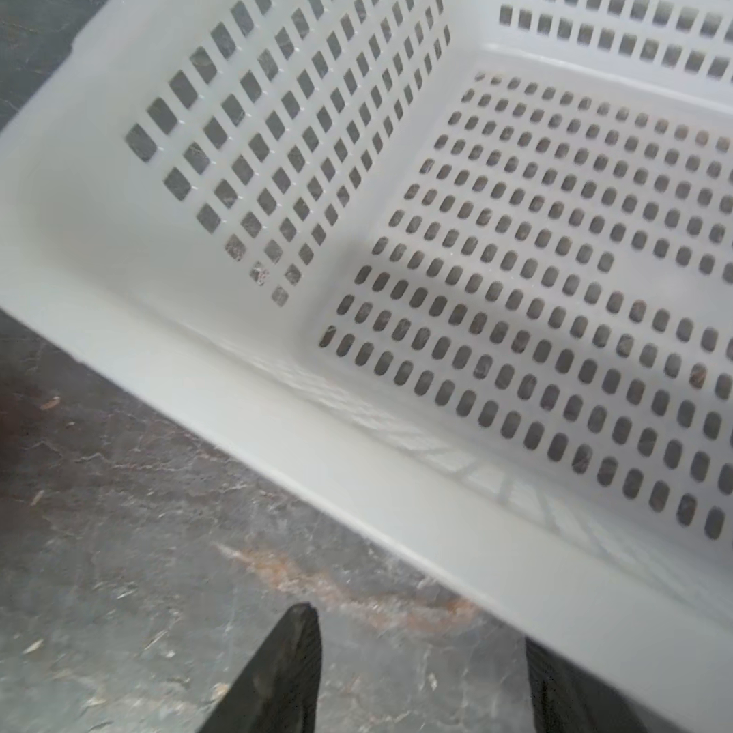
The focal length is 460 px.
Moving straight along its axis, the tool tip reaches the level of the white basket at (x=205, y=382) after 1.5 centimeters.
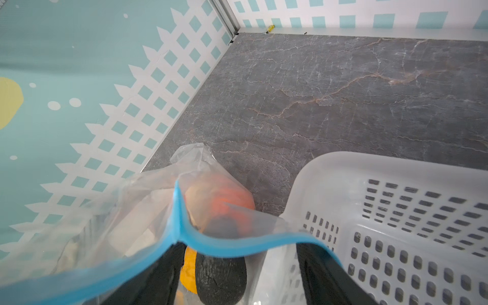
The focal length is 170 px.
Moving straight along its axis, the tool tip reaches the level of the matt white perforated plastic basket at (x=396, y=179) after 3.4 centimeters.
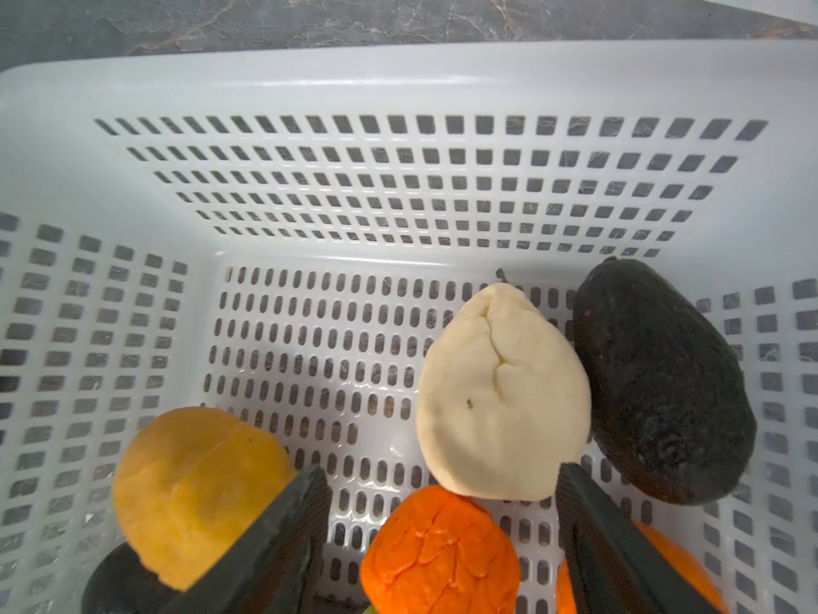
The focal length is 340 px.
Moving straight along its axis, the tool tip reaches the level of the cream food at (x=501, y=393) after 3.2 centimeters.
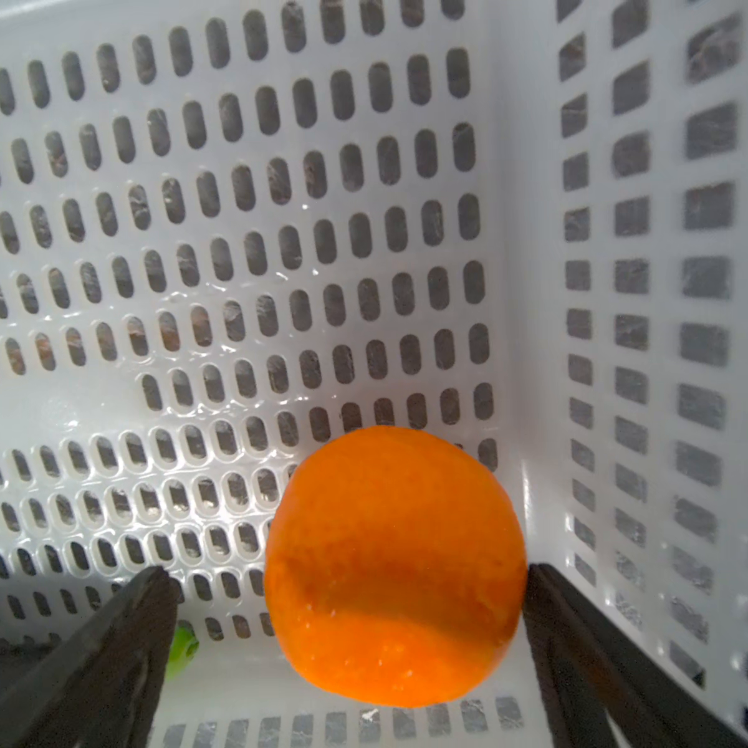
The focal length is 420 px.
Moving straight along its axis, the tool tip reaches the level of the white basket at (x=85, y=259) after 5.8 centimeters.
